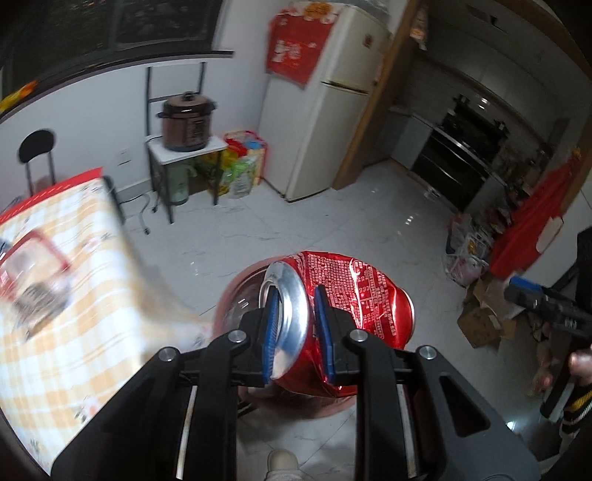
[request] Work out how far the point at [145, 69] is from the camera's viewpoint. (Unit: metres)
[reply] 0.74
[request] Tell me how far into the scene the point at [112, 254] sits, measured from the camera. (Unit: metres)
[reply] 0.23
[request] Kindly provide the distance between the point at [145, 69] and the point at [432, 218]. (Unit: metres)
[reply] 2.72
